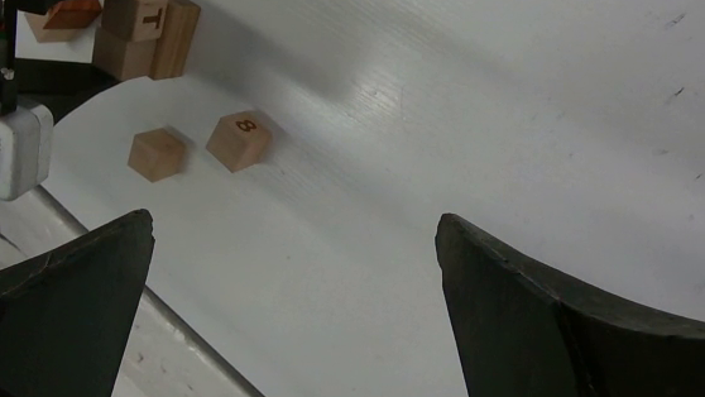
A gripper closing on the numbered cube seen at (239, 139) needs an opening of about 0.048 m.
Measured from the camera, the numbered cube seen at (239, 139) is 0.348 m away.
